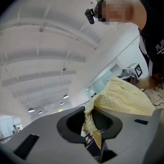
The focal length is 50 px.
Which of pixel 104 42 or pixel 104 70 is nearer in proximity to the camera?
pixel 104 42

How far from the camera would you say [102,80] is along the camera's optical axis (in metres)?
5.028

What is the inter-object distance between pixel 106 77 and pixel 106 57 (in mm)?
2663

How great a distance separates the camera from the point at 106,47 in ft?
7.469

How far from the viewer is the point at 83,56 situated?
328.9 centimetres

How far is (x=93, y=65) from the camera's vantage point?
3.228m

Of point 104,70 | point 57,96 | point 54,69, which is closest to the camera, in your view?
point 54,69

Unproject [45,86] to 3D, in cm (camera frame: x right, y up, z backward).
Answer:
(-335.9, -44.5, -395.0)

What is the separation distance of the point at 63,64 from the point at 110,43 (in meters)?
3.203

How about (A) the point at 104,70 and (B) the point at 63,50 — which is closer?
(B) the point at 63,50

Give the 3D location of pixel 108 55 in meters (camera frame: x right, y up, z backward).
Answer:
(1.495, 1.536, -2.305)

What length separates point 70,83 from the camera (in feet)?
18.771

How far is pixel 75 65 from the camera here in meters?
3.825

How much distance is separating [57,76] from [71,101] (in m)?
4.752

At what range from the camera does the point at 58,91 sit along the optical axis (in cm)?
544.3

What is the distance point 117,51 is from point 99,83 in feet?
12.828

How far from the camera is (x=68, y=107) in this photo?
6803 millimetres
